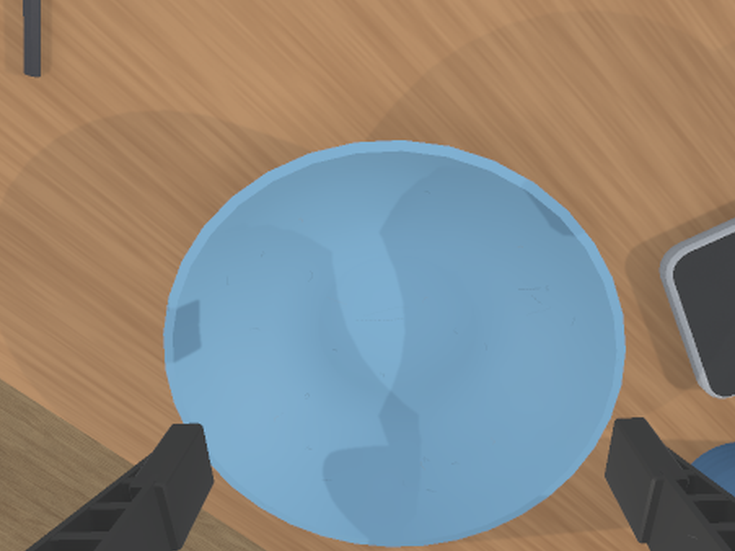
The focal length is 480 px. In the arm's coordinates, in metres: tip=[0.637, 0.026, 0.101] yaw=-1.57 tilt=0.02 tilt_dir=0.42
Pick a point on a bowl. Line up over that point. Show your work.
Bowl: at (395, 343)
Where the gripper would land: (409, 307)
Offset right in the picture: about -0.006 m
Offset up in the picture: about -0.016 m
Picture right, in the arm's axes = (cos(yaw), sin(yaw)) = (cos(-1.57), sin(-1.57)) = (0.001, -1.000)
Picture up, in the arm's axes = (-sin(yaw), cos(yaw)) = (1.000, 0.001)
Move = offset right * picture right + offset up * picture up = -0.006 * (0.001, -1.000) + (-0.016) * (1.000, 0.001) = (-0.016, 0.006) m
Target = tip + move = (0.637, 0.026) + (-0.016, 0.006) = (0.621, 0.032) m
Length of the move = sqrt((-0.016)^2 + 0.006^2) = 0.017 m
Already lined up (within 0.02 m)? 0.017 < 0.02, so yes
